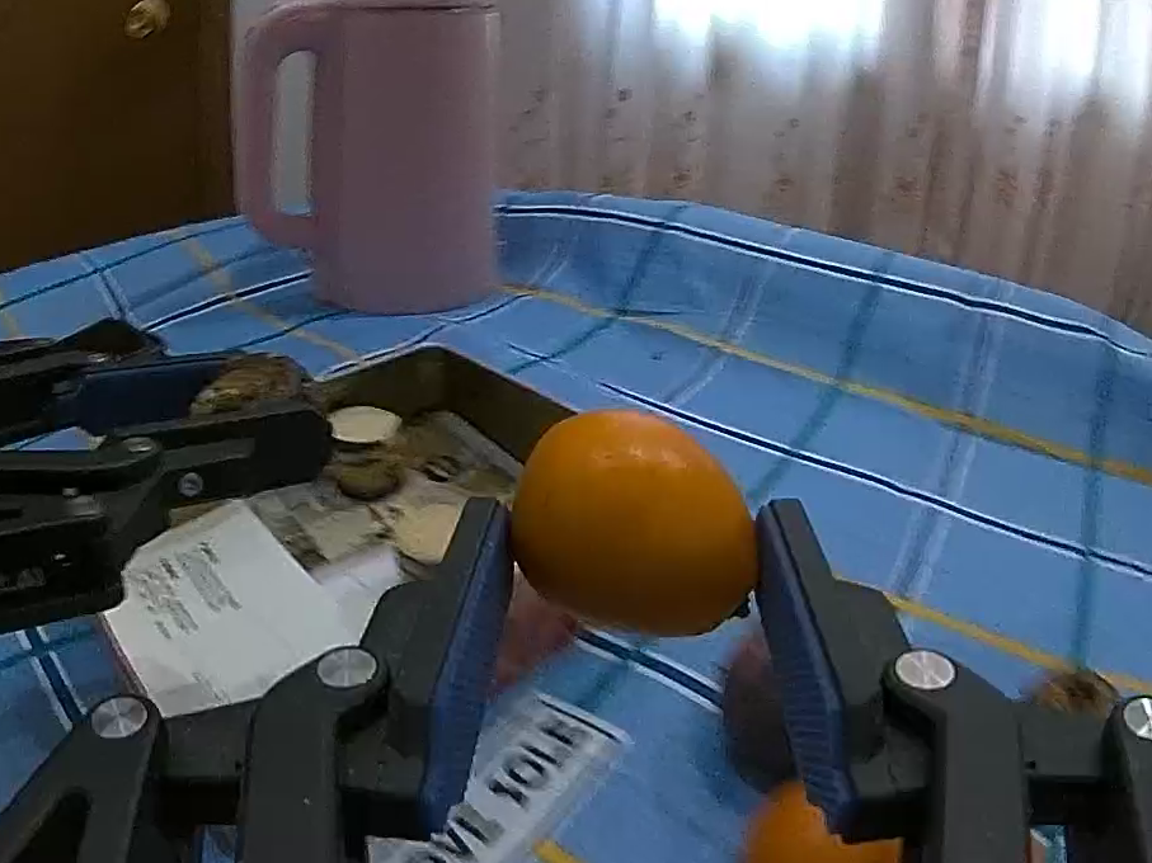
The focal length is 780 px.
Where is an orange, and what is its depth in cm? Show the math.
Pixel: (629, 523)
Opposite edges: (634, 411), (634, 630)
Apparent span = 630 - 411 = 219 px
True span: about 3.3 cm
Depth = focal length * true span / apparent span = 780 * 3.3 / 219 = 11.8 cm
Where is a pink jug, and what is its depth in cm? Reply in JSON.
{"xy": [396, 226], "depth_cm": 49.8}
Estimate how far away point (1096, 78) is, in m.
1.73
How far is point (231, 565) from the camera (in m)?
0.27
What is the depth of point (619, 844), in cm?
17.9
